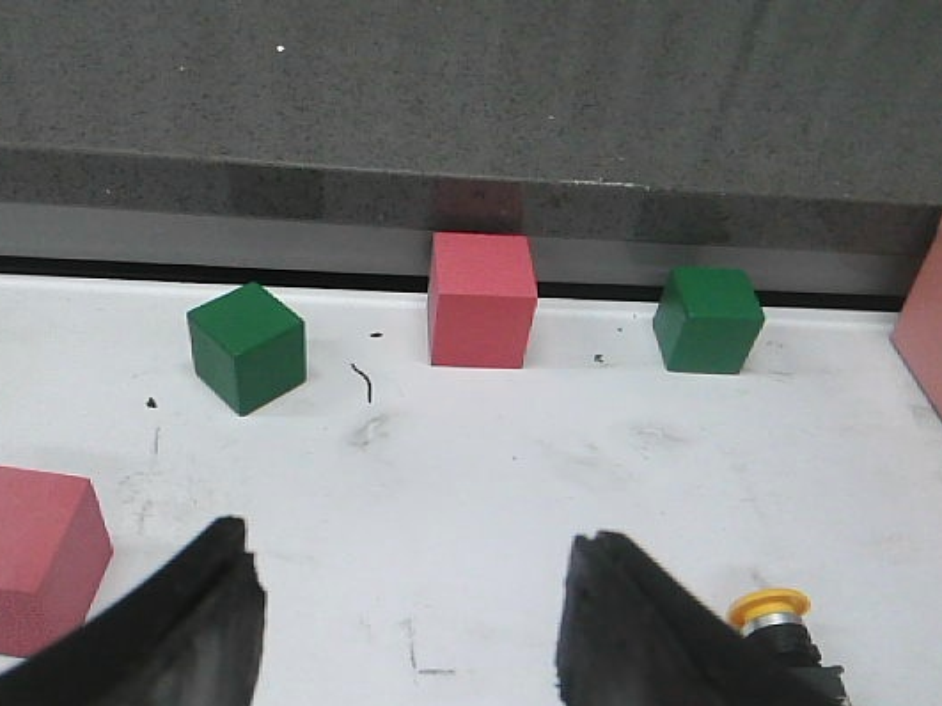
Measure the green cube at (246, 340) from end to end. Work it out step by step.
Actual span ~ 6.6 cm
Endpoints: (223, 294), (275, 397)
Apparent span = sqrt((275 - 223)**2 + (397 - 294)**2) = 115 px
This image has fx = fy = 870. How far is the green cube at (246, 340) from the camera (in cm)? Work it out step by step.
Depth = focal length * actual span / apparent span = 870 * 6.6 / 115 = 49.9 cm
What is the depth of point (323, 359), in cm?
54.2
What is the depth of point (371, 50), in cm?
63.6
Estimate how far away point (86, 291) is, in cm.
56.6
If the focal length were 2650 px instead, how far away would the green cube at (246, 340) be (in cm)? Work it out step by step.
Depth = focal length * actual span / apparent span = 2650 * 6.6 / 115 = 152.1 cm
